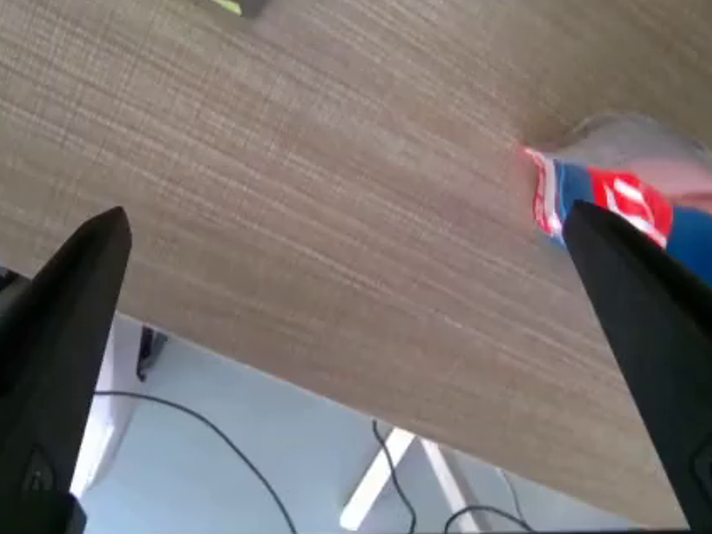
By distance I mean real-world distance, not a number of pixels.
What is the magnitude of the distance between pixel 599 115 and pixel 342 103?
0.12 metres

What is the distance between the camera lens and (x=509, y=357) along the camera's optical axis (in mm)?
291

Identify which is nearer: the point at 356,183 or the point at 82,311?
the point at 82,311

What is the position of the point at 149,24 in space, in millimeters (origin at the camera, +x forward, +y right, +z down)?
(209, -83, -98)

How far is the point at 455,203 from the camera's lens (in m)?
0.26

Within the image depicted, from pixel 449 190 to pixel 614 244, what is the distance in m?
0.15

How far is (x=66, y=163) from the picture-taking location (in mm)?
220

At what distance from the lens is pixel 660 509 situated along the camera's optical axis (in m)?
0.35

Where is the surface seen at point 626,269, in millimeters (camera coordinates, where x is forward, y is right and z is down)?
(104, 48, 0)

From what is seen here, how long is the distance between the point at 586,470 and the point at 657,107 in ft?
0.66

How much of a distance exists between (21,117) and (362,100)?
0.14 m

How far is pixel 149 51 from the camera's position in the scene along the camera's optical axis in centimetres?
21.2

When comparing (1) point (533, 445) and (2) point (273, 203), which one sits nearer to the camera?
(2) point (273, 203)

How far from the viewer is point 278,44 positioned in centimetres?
22.1

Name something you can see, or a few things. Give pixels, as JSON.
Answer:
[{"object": "packet", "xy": [677, 227]}]

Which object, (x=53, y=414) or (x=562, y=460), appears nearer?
(x=53, y=414)

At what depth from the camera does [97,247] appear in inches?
3.89

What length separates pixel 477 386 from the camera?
29.4cm
